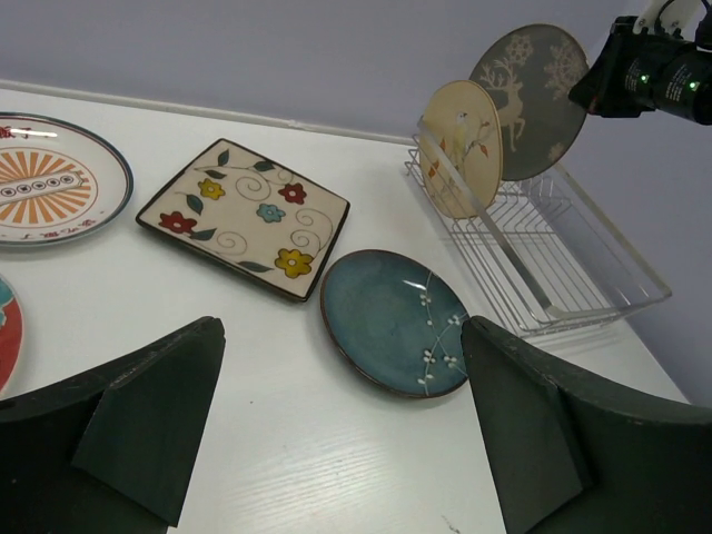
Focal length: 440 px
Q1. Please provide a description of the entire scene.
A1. Several decorated plates lie on a white surface, including a rectangular one with colourful flowers and a round teal one with a blossom design. To the right, a wire rack holds two upright plates, one yellowish with a bird and one grey with a deer. Two dark gripper fingers appear in the foreground, and part of another black device is visible at the upper right.

Q2. distance from camera to the dark teal-blue plate seen at column 394, row 322 in centimeters? Just the number.
A2. 54.3

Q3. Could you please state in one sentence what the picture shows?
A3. The picture shows a gripper's view of a white surface with several patterned plates and a wire rack holding two more plates.

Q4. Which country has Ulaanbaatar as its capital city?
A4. Ulaanbaatar is the capital city of Mongolia.

